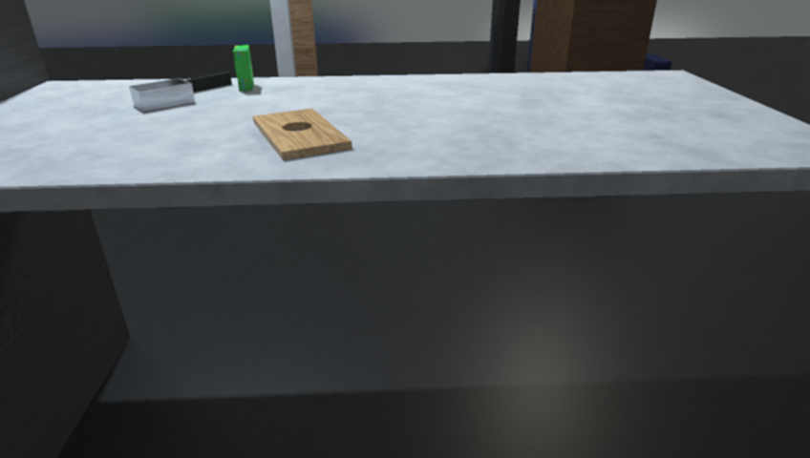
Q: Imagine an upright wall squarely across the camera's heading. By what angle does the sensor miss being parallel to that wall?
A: 28 degrees
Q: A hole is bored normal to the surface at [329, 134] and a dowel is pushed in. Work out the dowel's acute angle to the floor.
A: 90 degrees
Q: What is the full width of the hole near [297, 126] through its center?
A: 40mm
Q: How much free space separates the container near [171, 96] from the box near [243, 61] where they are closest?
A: 83mm
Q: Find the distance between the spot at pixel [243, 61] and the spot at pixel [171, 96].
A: 135mm
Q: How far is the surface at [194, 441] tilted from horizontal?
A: 0 degrees
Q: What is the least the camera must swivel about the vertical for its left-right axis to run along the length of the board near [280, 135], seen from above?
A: 64 degrees
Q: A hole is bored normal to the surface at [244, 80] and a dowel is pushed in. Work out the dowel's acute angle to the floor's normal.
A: 90 degrees
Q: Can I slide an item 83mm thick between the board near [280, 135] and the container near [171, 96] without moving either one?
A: yes
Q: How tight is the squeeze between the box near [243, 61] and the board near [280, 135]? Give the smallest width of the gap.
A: 186mm
